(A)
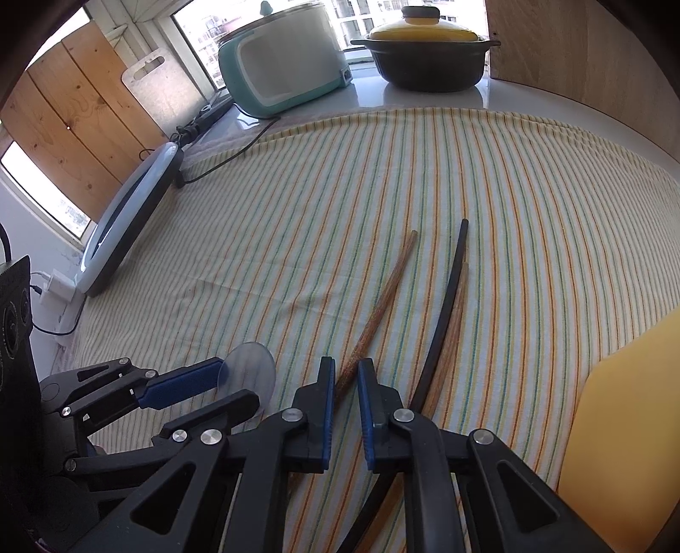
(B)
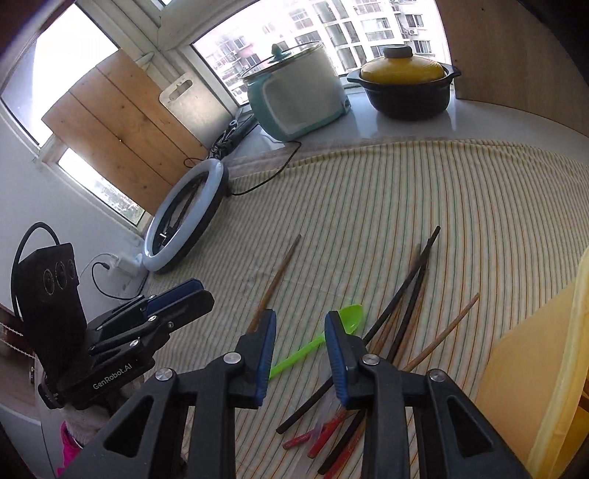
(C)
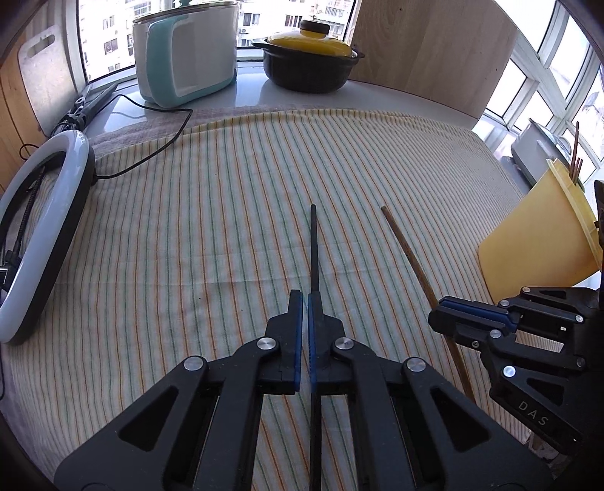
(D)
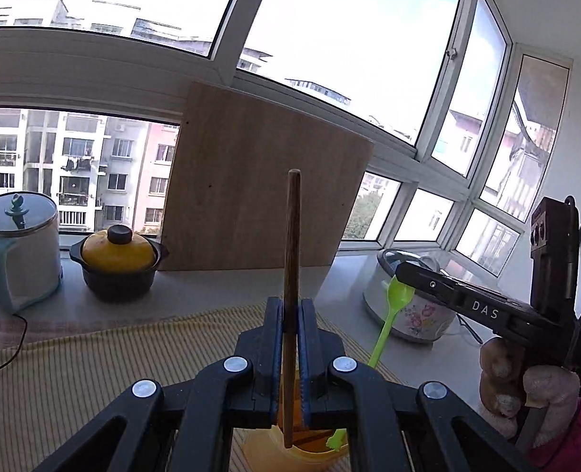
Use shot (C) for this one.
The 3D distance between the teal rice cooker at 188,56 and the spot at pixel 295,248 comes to 27.2 cm.
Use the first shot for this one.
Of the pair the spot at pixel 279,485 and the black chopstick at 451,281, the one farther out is the black chopstick at 451,281.
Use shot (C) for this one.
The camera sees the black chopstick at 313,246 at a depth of 17.9 cm.
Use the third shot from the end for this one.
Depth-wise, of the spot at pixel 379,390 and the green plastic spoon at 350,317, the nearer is the spot at pixel 379,390.
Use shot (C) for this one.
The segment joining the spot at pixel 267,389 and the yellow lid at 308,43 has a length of 39.5 cm.
